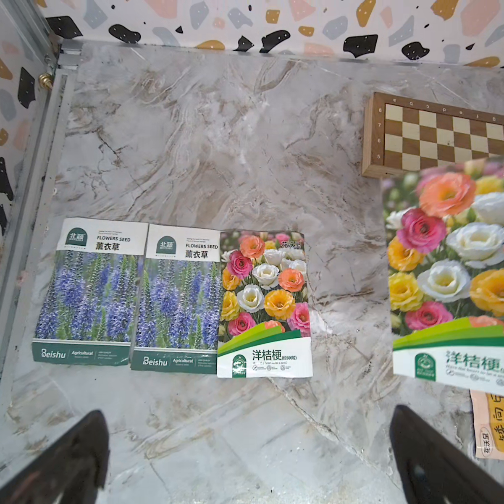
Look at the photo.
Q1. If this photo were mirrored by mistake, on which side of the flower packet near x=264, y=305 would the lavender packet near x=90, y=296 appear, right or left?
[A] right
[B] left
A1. A

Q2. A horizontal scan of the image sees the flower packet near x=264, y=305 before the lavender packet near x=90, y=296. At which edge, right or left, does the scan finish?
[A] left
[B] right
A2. A

